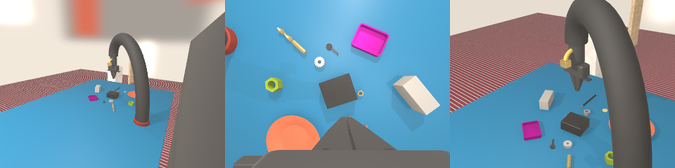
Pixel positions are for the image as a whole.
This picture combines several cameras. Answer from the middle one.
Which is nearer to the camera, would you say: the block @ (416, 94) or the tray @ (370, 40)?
the block
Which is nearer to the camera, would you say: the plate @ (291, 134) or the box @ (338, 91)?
the box
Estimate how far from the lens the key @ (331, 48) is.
~0.257 m
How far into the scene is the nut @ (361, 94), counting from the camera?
~0.257 m
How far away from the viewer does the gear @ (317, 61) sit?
~0.255 m
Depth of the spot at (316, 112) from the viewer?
~0.275 m
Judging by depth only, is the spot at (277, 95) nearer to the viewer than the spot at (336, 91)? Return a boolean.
false
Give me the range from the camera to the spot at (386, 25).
~0.248 m
